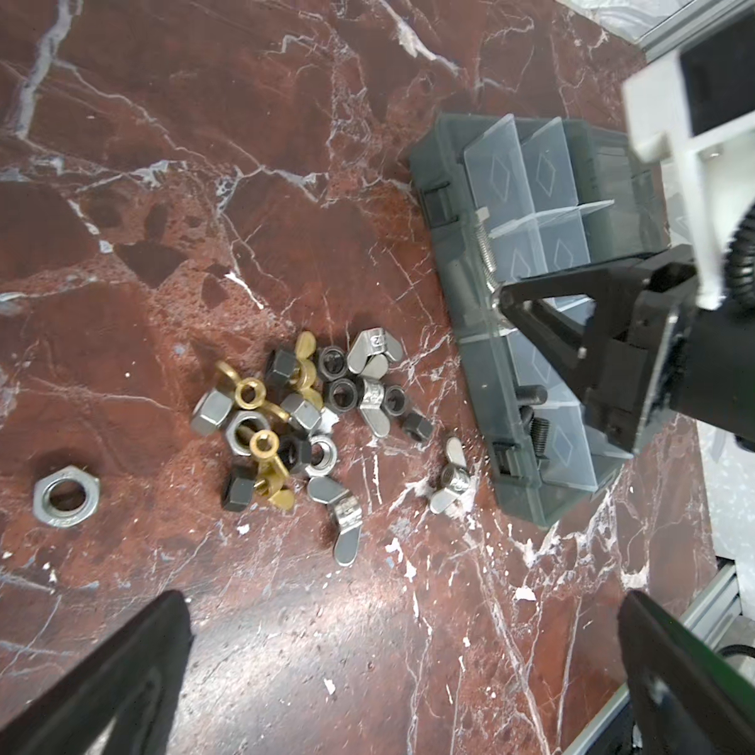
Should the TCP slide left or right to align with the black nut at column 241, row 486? left
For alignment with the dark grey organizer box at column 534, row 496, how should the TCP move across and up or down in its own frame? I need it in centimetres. right: 9.8 cm, then down: 13.5 cm
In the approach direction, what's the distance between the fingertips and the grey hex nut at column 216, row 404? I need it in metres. 0.128 m
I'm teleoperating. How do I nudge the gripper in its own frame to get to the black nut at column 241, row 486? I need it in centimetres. left: 8.9 cm, then down: 6.4 cm, then forward: 11.5 cm
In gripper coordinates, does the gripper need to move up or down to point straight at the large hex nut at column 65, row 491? down
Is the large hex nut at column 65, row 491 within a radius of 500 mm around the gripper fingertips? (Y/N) Y
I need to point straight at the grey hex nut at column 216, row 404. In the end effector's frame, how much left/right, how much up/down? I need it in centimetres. left: 9.9 cm, then down: 2.4 cm
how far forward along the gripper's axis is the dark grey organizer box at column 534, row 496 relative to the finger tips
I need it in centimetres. 18.7 cm
